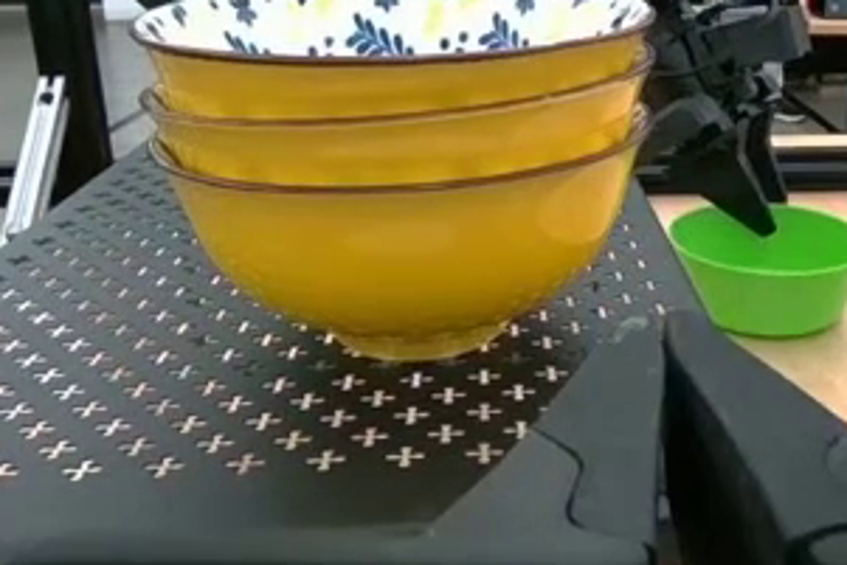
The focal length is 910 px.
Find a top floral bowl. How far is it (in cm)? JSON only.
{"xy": [361, 29], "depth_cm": 27.5}
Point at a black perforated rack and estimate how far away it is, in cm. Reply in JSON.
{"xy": [91, 397], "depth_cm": 21.4}
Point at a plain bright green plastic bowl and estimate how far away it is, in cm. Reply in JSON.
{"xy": [772, 282], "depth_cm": 52.2}
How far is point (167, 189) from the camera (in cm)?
35.9
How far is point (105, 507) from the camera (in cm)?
17.6
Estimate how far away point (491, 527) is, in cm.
5.9
